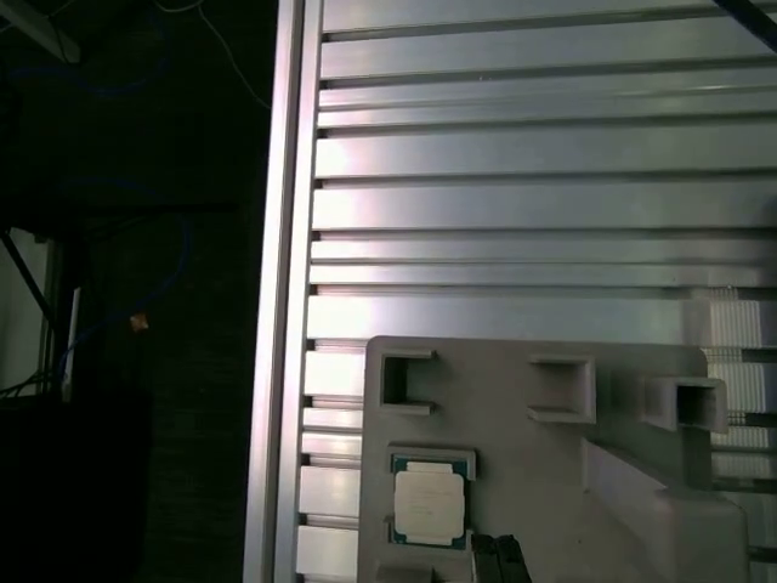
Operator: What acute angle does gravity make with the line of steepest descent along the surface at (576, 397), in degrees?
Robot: 5
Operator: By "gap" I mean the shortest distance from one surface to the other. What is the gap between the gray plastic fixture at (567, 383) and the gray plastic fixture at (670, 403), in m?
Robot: 0.035
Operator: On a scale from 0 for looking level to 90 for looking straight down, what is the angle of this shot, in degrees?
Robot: 78
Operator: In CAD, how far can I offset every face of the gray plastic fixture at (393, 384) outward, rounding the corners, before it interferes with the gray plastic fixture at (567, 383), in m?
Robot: 0.057
